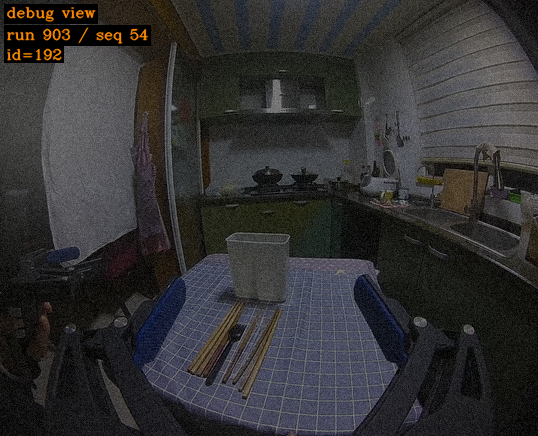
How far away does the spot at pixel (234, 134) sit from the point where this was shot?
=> approx. 2.32 metres
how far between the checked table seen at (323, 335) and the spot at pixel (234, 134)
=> approx. 2.39 metres
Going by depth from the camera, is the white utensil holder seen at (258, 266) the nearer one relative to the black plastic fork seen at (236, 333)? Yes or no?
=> no
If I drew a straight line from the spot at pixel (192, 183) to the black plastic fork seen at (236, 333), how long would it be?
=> approx. 1.69 metres
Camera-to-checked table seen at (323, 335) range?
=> approx. 0.36 metres
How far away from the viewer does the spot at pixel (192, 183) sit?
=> approx. 1.83 metres
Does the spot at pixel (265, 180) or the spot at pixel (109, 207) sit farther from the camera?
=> the spot at pixel (265, 180)
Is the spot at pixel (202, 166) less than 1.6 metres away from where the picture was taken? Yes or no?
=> no
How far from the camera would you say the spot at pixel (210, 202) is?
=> approx. 1.95 metres
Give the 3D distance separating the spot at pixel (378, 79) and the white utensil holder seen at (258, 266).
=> approx. 2.27 metres
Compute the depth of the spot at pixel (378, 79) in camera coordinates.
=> approx. 1.56 metres
